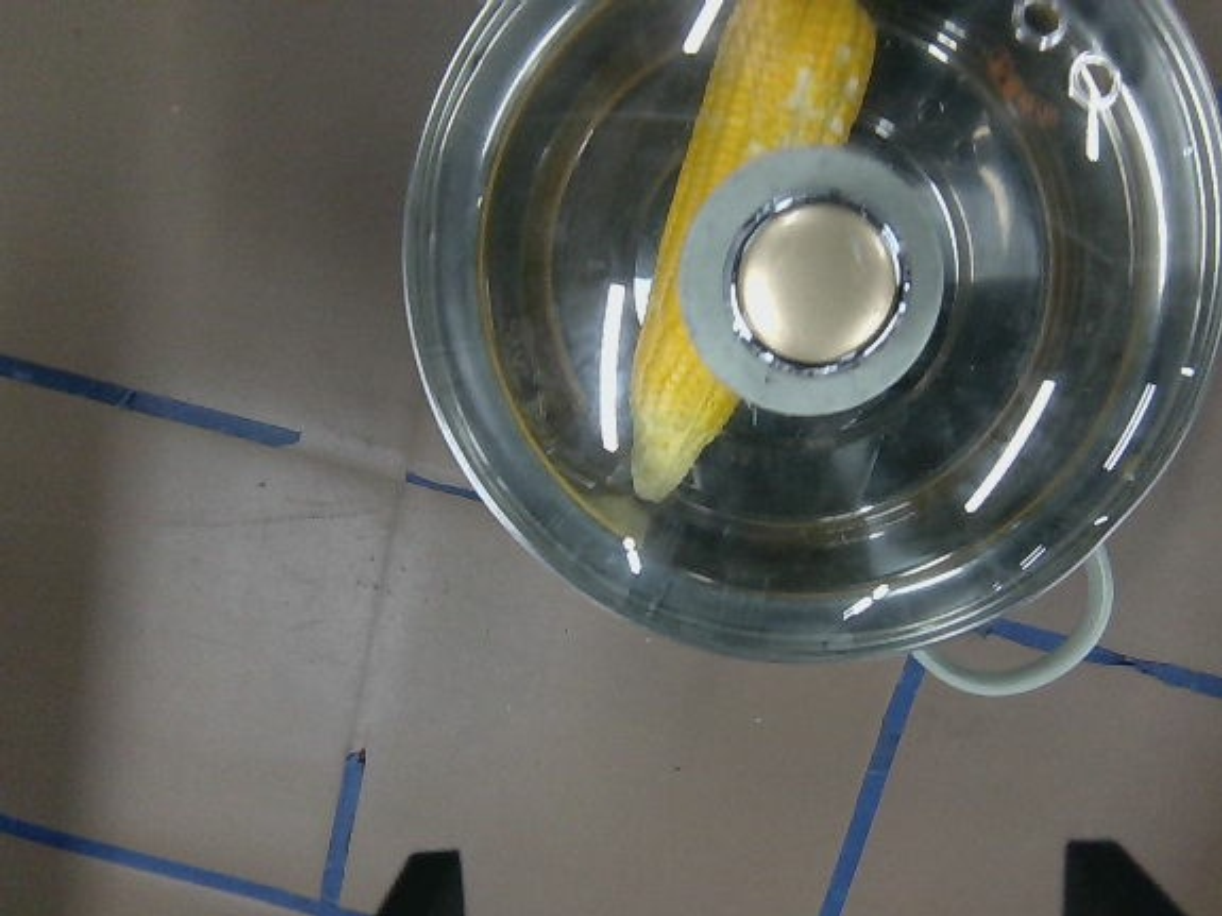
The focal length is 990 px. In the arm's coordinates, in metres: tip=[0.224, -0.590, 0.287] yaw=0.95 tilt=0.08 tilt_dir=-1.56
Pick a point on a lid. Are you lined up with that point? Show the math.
Lid: pixel (914, 239)
Spot straight below the gripper: (752, 605)
Offset right in the image ≈ 0.041 m
Offset up in the image ≈ 0.109 m
Image right, in the arm's axes = (cos(yaw), sin(yaw)) = (cos(0.95), sin(0.95)) = (0.582, 0.813)
Image up, in the arm's axes = (-sin(yaw), cos(yaw)) = (-0.813, 0.582)
Move = offset right × image right + offset up × image up = 0.041 × (0.582, 0.813) + 0.109 × (-0.813, 0.582) = (-0.065, 0.097) m
Goal = tip + move = (0.224, -0.590) + (-0.065, 0.097) = (0.159, -0.493) m
Distance to move = √((-0.065)² + 0.097²) = 0.117 m
Lined up (within 0.02 m)? 0.117 ≥ 0.02, so no
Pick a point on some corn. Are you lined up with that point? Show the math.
Corn: pixel (795, 58)
Spot straight below the gripper: (752, 605)
Offset right in the image ≈ 0.015 m
Offset up in the image ≈ 0.173 m
Image right, in the arm's axes = (cos(yaw), sin(yaw)) = (cos(0.95), sin(0.95)) = (0.582, 0.813)
Image up, in the arm's axes = (-sin(yaw), cos(yaw)) = (-0.813, 0.582)
Move = offset right × image right + offset up × image up = 0.015 × (0.582, 0.813) + 0.173 × (-0.813, 0.582) = (-0.132, 0.113) m
Goal = tip + move = (0.224, -0.590) + (-0.132, 0.113) = (0.092, -0.477) m
Distance to move = √((-0.132)² + 0.113²) = 0.174 m
Lined up (within 0.02 m)? 0.174 ≥ 0.02, so no
